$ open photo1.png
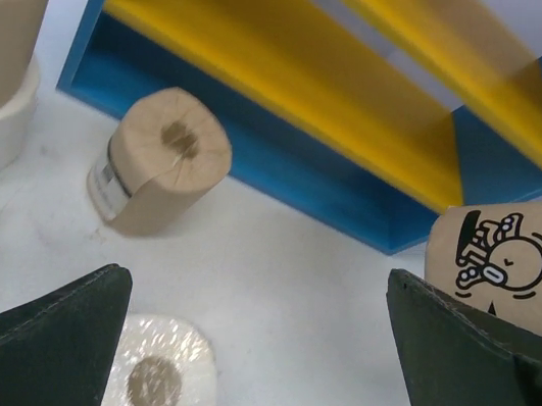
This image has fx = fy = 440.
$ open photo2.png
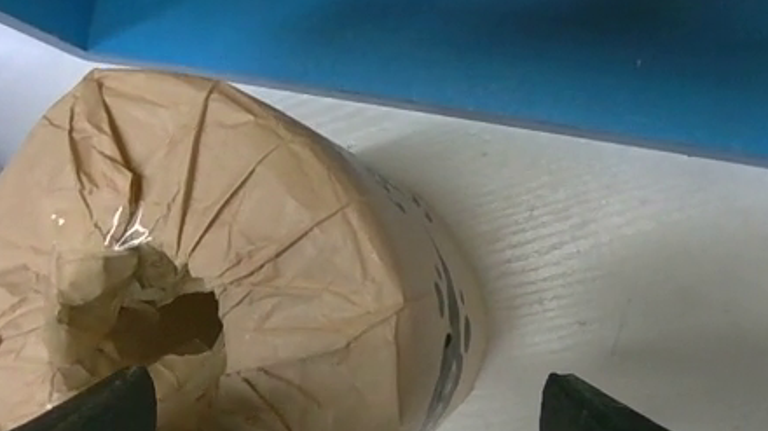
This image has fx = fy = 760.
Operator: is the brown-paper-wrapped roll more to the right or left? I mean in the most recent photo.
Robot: left
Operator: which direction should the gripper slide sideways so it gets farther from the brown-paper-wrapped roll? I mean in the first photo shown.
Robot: right
